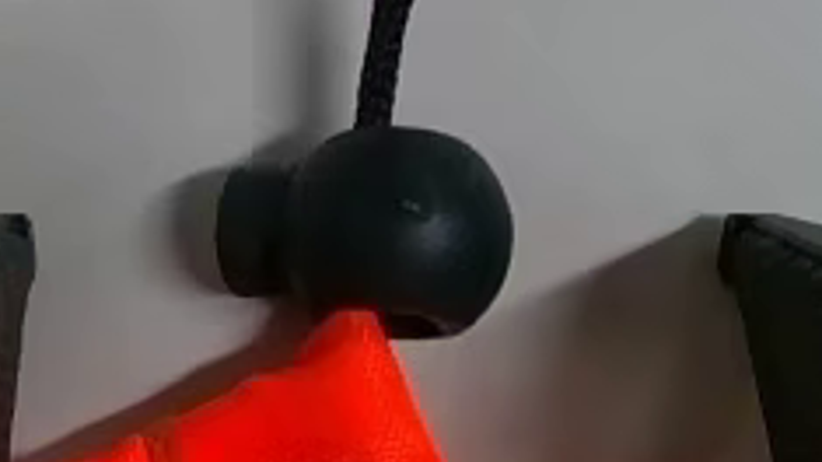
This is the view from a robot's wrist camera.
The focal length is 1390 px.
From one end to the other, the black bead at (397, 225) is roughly 2 cm.
